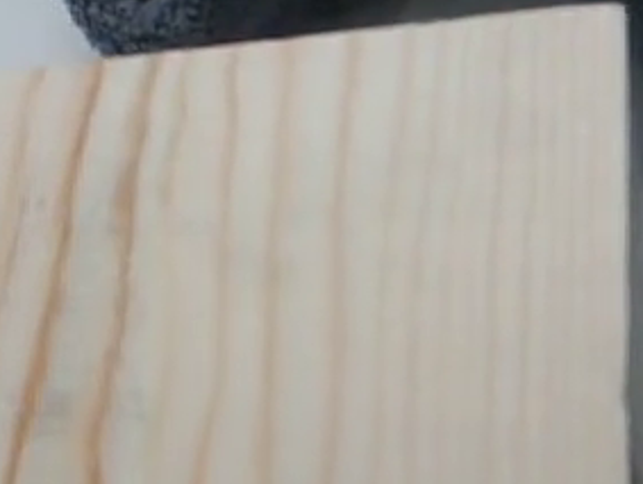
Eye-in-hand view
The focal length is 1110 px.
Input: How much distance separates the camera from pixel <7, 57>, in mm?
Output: 262 millimetres
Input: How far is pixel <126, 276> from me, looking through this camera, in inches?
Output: 4.5 inches
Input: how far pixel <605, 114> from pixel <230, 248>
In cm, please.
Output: 3.7 centimetres
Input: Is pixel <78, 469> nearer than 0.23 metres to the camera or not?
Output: yes
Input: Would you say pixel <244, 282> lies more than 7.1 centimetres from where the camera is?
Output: yes
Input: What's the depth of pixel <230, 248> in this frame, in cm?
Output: 11.1 centimetres
